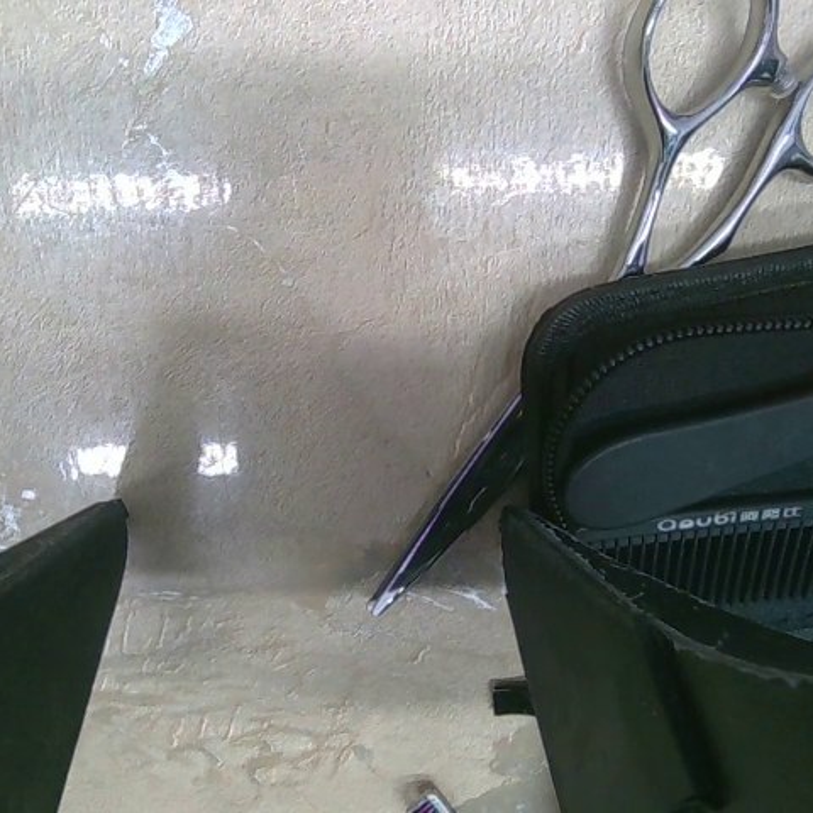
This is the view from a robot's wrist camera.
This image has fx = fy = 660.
Where does the scissors sit laterally compared with the fingertips?
Answer:
40 millimeters to the right
how far do the fingers have to go forward to get to the scissors
Answer:
8 millimeters
Sideways, where's the black case seen at (702, 407) compared to the fingertips?
Answer:
75 millimeters to the right
